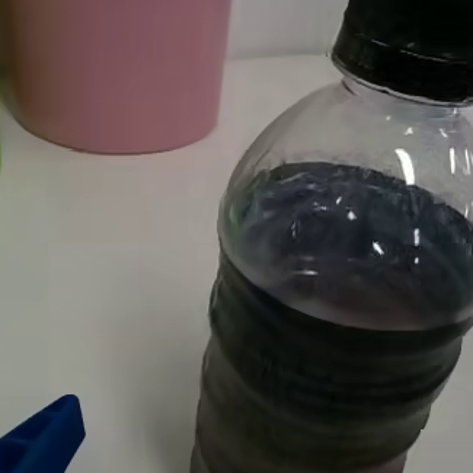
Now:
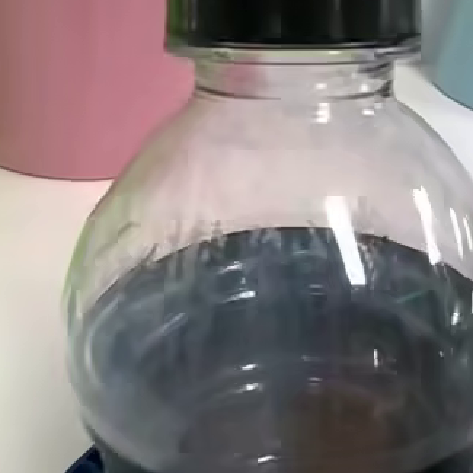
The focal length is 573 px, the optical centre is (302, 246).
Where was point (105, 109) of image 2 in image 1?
[156, 94]
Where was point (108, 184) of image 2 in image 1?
[158, 159]
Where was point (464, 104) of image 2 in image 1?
hidden
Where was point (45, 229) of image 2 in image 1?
[112, 196]
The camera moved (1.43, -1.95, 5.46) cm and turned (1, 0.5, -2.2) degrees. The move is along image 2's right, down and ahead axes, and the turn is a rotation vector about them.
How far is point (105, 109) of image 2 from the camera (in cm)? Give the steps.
In image 1: (156, 94)
Lens distortion: small
Corrected for the turn = (156, 94) rotated by (-1, -0.5, 2.2) degrees = (157, 99)
Parallax in x = 157 - 105 = 52 px
Pixels from centre = 157 - 302 = -145 px
Depth = (focal length * move right - pixels from centre * move ahead) / parallax = (573 * 1.43 - (-145) * 5.46) / 52 = (819.39 - (-791.7)) / 52 = 1611.09 / 52 = 31.0 cm
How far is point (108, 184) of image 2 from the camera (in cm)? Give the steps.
In image 1: (158, 159)
Lens distortion: small
Corrected for the turn = (158, 159) rotated by (-1, -0.5, 2.2) degrees = (156, 163)
Parallax in x = 156 - 108 = 48 px
Pixels from centre = 156 - 302 = -146 px
Depth = (focal length * move right - pixels from centre * move ahead) / parallax = (573 * 1.43 - (-146) * 5.46) / 48 = (819.39 - (-797.16)) / 48 = 1616.55 / 48 = 33.7 cm
